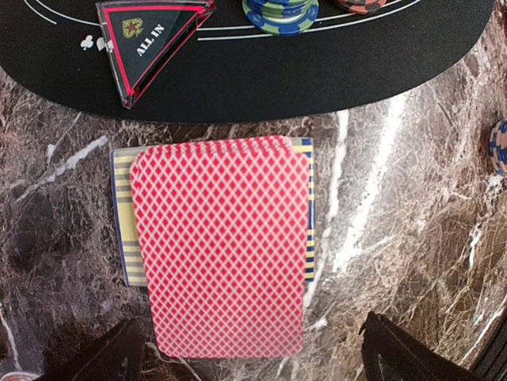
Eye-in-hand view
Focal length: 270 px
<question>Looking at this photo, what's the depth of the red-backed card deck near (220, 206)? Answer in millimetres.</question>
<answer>97 mm</answer>
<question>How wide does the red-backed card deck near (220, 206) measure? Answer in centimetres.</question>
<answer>6.3 cm</answer>
